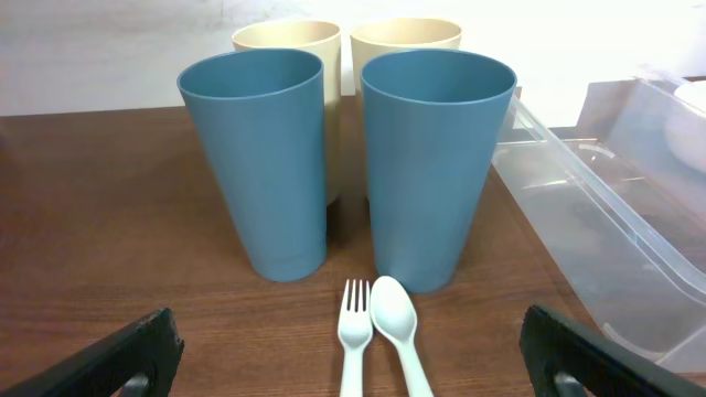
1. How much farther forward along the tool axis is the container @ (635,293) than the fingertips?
Close to 9.3 centimetres.
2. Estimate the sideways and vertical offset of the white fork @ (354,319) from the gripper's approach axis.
You'd move 0.1 centimetres to the right and 12.6 centimetres down.
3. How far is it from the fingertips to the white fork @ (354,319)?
About 18.1 centimetres straight-line.
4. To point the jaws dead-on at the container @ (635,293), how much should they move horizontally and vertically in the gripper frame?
To center the container @ (635,293) on the tool axis, the gripper moves 16.7 centimetres to the right and 7.0 centimetres down.
